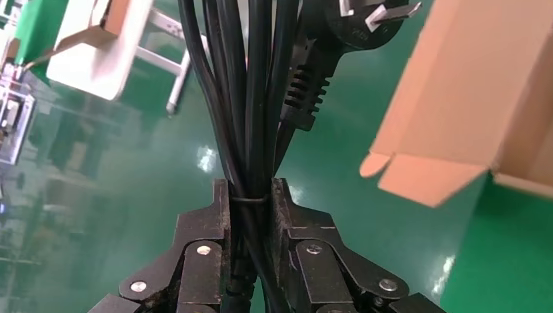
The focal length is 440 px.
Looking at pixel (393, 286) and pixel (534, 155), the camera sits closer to pixel (393, 286).
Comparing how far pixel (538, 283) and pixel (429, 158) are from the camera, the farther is pixel (429, 158).
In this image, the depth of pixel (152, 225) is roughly 2.37 meters.
